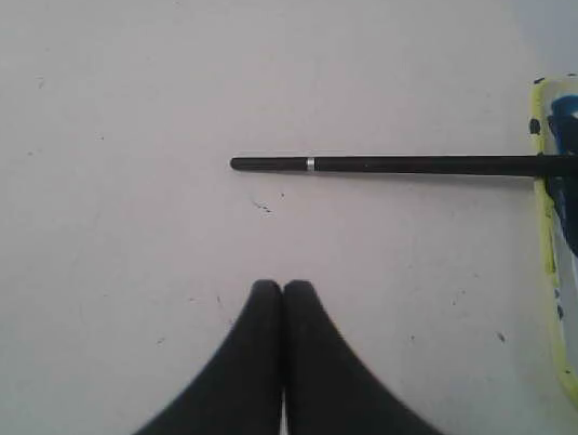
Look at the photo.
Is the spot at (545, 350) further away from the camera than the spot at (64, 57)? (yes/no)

No

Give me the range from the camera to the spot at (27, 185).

In camera coordinates, the spot at (27, 185) has a depth of 0.360 metres.

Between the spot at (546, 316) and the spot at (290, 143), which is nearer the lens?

Of the two, the spot at (290, 143) and the spot at (546, 316), the one nearest the camera is the spot at (546, 316).

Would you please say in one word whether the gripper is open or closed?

Closed

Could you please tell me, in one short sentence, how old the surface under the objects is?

I can't tell how old the surface is from a photo.

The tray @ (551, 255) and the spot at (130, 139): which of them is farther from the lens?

Checking the tray @ (551, 255) against the spot at (130, 139), the farther from the camera turns out to be the spot at (130, 139).

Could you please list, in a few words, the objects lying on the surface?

Thin black stick with silver band, yellow-rimmed container

